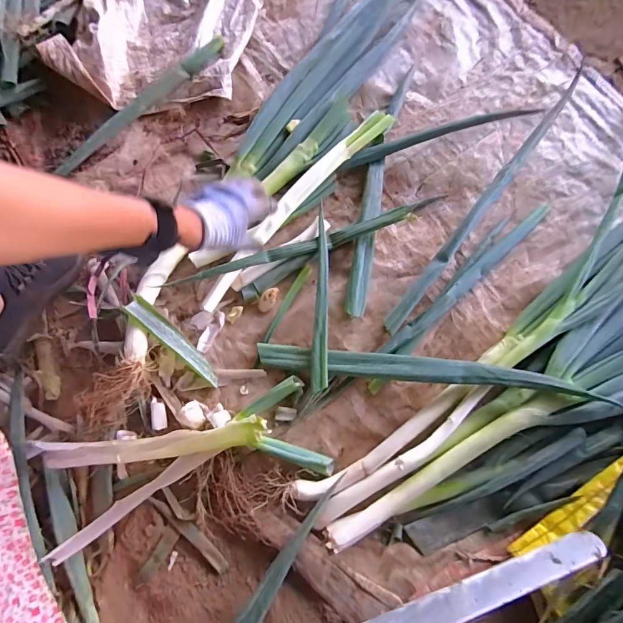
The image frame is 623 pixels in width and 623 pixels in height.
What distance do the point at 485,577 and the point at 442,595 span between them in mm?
38

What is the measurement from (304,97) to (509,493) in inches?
27.16

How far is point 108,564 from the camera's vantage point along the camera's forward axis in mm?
505

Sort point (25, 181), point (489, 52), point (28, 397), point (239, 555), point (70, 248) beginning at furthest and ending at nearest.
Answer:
point (489, 52) → point (28, 397) → point (239, 555) → point (70, 248) → point (25, 181)

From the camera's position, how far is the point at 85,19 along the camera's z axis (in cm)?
67.2

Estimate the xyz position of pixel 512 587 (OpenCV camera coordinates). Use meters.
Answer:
(0.156, 0.214, 0.295)

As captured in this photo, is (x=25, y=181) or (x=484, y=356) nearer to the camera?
(x=25, y=181)

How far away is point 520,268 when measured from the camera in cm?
61.1

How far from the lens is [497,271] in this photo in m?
0.604

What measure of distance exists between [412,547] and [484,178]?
0.585m

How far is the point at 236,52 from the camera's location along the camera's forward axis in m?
0.683

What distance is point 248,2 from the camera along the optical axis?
2.390ft

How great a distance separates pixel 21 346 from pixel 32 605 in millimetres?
333

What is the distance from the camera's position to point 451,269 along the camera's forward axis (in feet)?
1.977

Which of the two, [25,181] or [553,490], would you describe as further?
[553,490]

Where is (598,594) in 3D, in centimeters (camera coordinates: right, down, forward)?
(35.4, 34.8, 46.8)

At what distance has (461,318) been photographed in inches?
22.70

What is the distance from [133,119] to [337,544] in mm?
745

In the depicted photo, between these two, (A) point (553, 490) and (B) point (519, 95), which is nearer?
(A) point (553, 490)

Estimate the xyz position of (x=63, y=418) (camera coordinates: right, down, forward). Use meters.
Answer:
(-0.353, 0.153, 0.541)

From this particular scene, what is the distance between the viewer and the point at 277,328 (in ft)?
1.868

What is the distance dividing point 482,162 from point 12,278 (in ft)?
2.447

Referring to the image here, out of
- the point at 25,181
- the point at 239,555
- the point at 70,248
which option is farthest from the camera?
the point at 239,555
